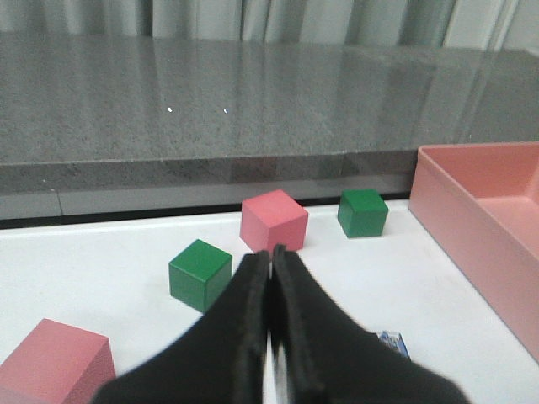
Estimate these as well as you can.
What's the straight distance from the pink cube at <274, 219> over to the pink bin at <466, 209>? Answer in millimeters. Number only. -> 227
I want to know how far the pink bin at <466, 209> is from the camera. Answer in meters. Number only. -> 0.488
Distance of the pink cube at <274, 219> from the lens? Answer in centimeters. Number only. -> 48.6
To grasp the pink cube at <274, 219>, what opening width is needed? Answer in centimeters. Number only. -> 8.0
